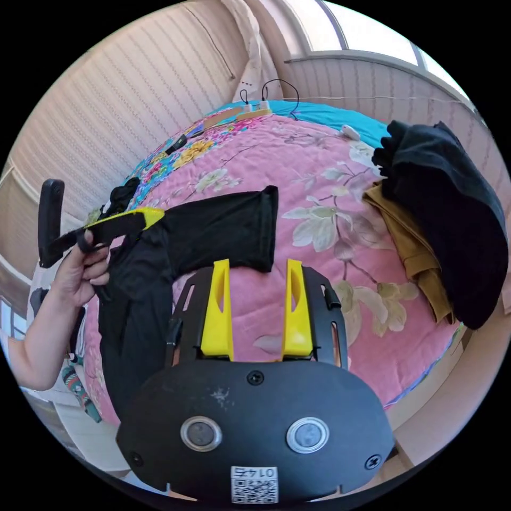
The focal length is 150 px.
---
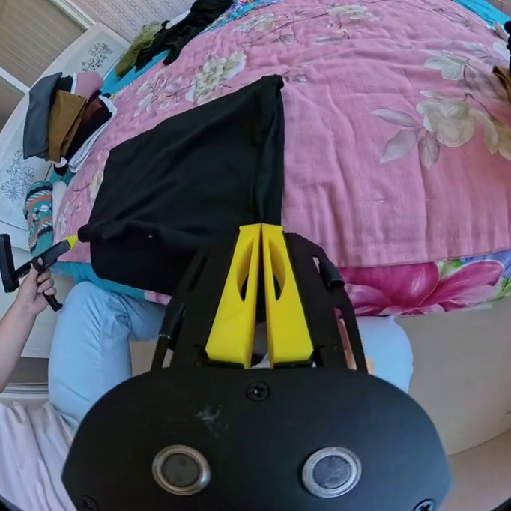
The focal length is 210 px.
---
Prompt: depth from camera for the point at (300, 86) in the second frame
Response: It's about 9.8in away.

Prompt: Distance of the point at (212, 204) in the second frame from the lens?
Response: Roughly 10.4in from the viewpoint.

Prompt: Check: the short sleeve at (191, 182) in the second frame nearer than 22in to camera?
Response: yes

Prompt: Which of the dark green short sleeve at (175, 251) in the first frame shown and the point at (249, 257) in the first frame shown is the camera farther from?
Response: The dark green short sleeve at (175, 251) in the first frame shown is the farther one.

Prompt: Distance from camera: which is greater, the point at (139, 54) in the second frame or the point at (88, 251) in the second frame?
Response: That's the point at (139, 54) in the second frame.

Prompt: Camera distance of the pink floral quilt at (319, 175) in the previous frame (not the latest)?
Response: 9.8in or so.

